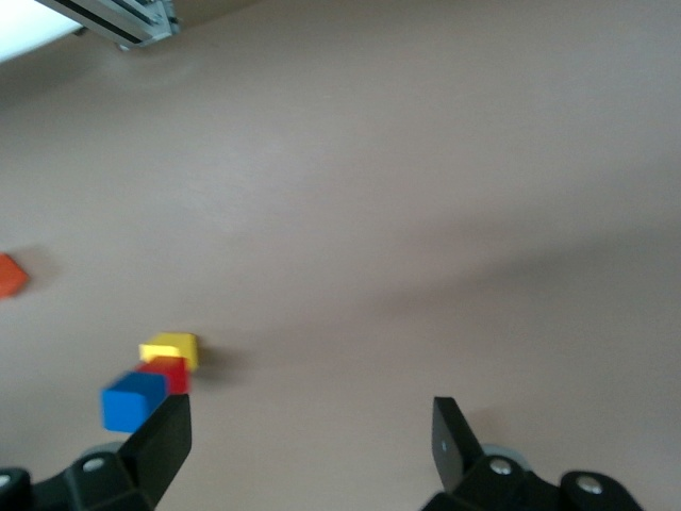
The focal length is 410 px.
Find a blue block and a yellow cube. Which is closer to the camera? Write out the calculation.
Blue block: at (133, 396), depth ≈ 45.0 cm
Yellow cube: at (168, 343), depth ≈ 55.5 cm
Comparison: 45.0 < 55.5
Answer: blue block
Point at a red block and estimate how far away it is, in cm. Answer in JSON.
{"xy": [168, 366], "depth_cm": 51.4}
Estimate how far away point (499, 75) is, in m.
0.478
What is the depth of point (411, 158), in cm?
50.7
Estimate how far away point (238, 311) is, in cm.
57.1
